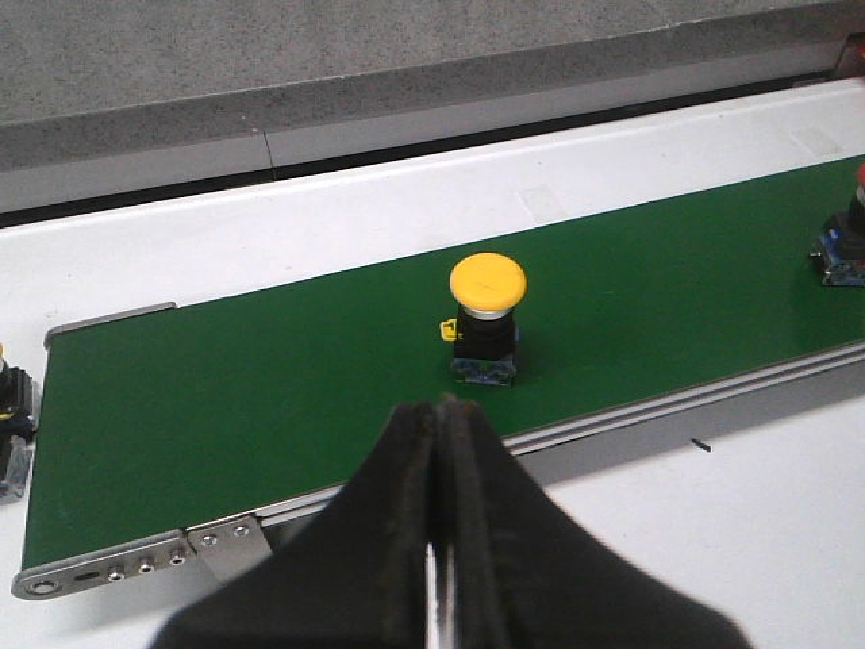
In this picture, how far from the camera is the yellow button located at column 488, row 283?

I'd say 329 millimetres.

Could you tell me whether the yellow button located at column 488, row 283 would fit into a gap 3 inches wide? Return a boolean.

true

